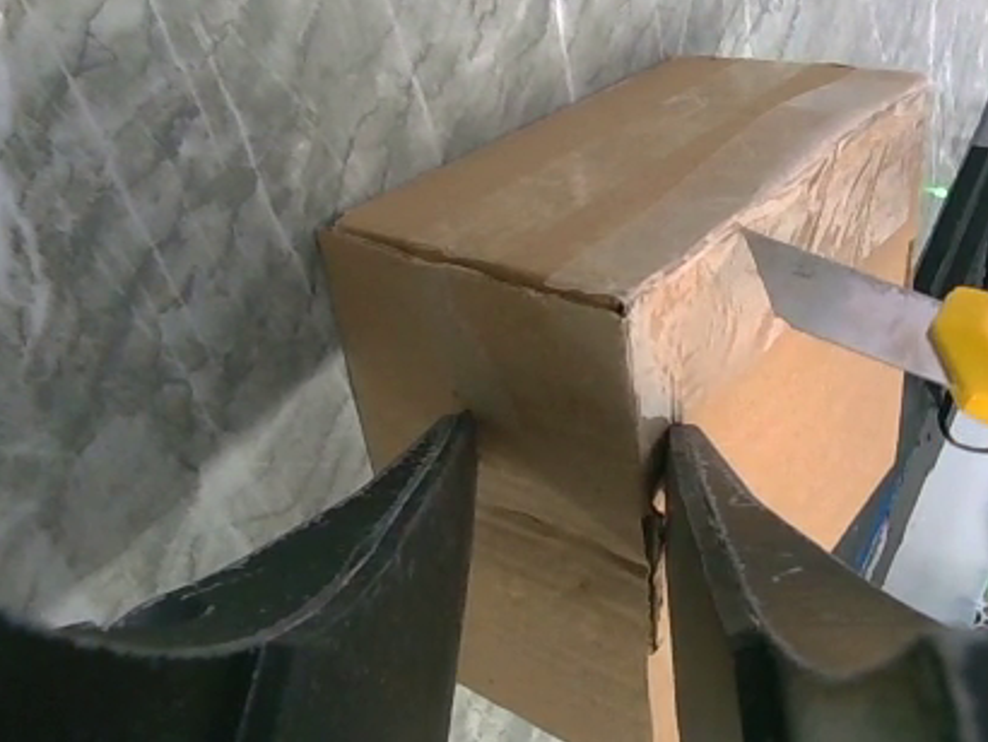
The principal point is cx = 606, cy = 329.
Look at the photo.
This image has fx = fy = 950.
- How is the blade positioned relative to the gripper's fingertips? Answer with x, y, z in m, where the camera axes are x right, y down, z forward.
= (0.040, -0.020, -0.014)
